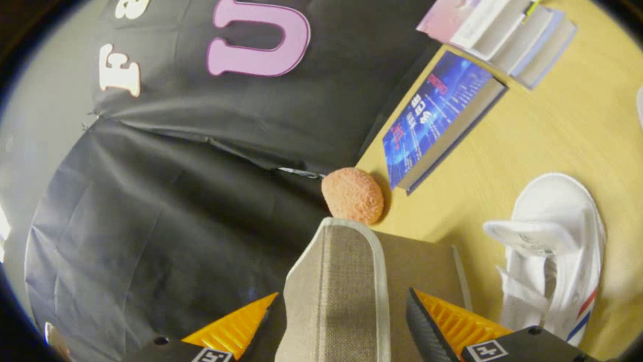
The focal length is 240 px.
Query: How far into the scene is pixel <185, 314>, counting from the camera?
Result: In camera coordinates, pixel <185, 314> has a depth of 49.8 centimeters.
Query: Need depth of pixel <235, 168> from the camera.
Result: Along the camera's viewing axis, pixel <235, 168> is 80.1 centimeters out.
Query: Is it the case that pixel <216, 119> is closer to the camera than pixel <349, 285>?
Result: No
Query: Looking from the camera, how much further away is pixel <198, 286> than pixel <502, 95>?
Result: The distance from the camera to pixel <198, 286> minus the distance to pixel <502, 95> comes out to 33.1 centimeters.
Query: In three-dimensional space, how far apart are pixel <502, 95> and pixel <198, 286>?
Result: The distance from pixel <502, 95> to pixel <198, 286> is 82.6 centimeters.
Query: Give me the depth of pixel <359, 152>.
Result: In camera coordinates, pixel <359, 152> has a depth of 81.9 centimeters.
